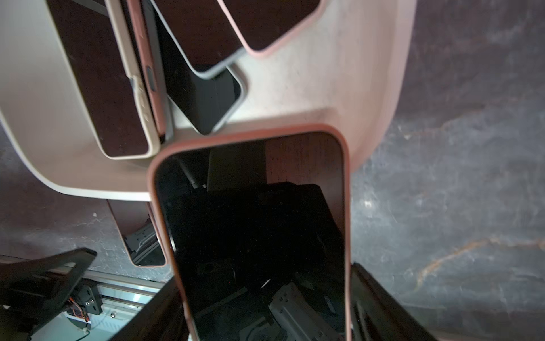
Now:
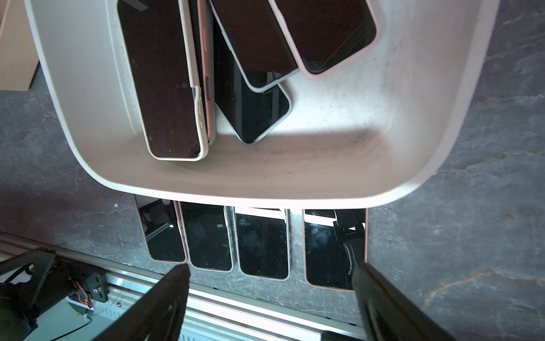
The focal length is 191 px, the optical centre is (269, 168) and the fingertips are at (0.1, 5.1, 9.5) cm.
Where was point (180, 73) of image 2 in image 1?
[117, 64]
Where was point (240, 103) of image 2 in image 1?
[193, 93]
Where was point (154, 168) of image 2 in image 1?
[112, 169]
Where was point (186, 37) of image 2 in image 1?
[115, 23]
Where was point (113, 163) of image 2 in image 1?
[69, 168]
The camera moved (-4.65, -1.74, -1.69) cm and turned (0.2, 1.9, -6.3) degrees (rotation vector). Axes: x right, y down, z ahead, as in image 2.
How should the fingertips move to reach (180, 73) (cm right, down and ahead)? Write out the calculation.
Match in image 1: (117, 64)
Lens distortion: small
Corrected for the turn = (117, 64) rotated by (-0.2, -1.9, 6.3) degrees = (119, 45)
Shift in x = 119 − 180 = -61 px
Pixels from centre = 119 − 269 = -150 px
Depth = (focal length × move right − pixels from centre × move ahead) / shift = (191 × (-4.65) − (-150) × (-1.69)) / (-61) = (-888.15 − 253.5) / (-61) = -1141.65 / (-61) = 18.7 cm
Right of the camera ≈ -8.7 cm
Down from the camera ≈ -8.7 cm
Offset = (right, down, depth) − fingertips = (-8.7, -8.7, 18.7) − (0.1, 5.1, 9.5) = (-8.8, -13.8, 9.2) cm
Between the fingers? no
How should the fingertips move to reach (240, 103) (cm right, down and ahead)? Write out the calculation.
Match in image 1: (193, 93)
Lens distortion: small
Corrected for the turn = (193, 93) rotated by (-0.2, -1.9, 6.3) degrees = (195, 84)
Shift in x = 195 − 240 = -45 px
Pixels from centre = 195 − 269 = -74 px
Depth = (focal length × move right − pixels from centre × move ahead) / shift = (191 × (-4.65) − (-74) × (-1.69)) / (-45) = (-888.15 − 125.06) / (-45) = -1013.21 / (-45) = 22.5 cm
Right of the camera ≈ -3.4 cm
Down from the camera ≈ -7.1 cm
Offset = (right, down, depth) − fingertips = (-3.4, -7.1, 22.5) − (0.1, 5.1, 9.5) = (-3.5, -12.2, 13.0) cm
Between the fingers? no
